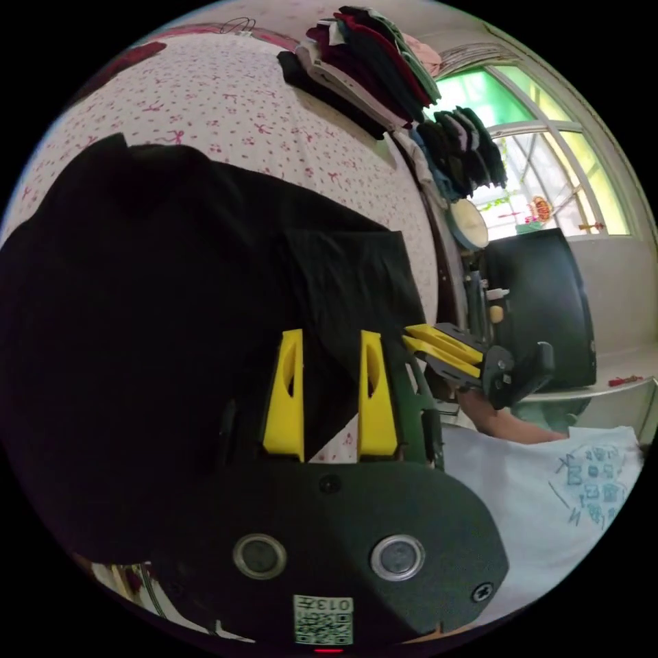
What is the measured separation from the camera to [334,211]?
0.225 m

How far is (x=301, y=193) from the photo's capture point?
185mm

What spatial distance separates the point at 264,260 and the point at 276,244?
0.024 metres

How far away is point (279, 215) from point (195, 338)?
141mm

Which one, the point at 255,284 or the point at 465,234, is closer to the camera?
the point at 255,284

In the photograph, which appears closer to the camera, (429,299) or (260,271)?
(260,271)

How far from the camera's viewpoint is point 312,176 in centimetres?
23.4

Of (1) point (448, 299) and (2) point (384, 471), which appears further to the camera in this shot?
(1) point (448, 299)

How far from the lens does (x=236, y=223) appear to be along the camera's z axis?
0.138 m

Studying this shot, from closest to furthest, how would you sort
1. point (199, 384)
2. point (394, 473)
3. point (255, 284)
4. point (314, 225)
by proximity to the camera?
point (394, 473), point (199, 384), point (255, 284), point (314, 225)

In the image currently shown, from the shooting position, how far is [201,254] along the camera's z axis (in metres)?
0.123

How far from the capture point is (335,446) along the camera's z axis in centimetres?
22.6

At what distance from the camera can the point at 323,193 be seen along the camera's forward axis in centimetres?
24.9

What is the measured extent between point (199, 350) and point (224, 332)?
0.024 metres

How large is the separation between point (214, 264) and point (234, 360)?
7.8 cm

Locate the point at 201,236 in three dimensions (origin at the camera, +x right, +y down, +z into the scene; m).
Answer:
(-0.105, -0.078, 0.122)

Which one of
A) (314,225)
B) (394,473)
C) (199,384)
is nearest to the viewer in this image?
(394,473)

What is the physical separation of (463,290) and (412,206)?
0.569 meters

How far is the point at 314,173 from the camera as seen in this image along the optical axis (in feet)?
0.778

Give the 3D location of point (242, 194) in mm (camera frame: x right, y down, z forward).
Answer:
(-84, -130, 140)

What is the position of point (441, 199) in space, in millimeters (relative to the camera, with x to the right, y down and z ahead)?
(554, -695, 752)

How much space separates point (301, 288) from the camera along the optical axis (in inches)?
7.57

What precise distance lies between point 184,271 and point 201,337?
0.168ft
